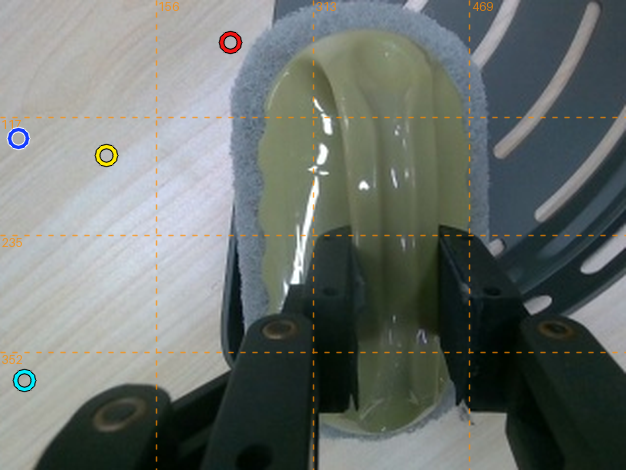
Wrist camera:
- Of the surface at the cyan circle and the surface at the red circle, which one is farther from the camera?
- My answer is the surface at the cyan circle.
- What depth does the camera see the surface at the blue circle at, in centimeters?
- About 21.1 centimetres from the camera.
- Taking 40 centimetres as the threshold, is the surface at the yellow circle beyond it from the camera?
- nope
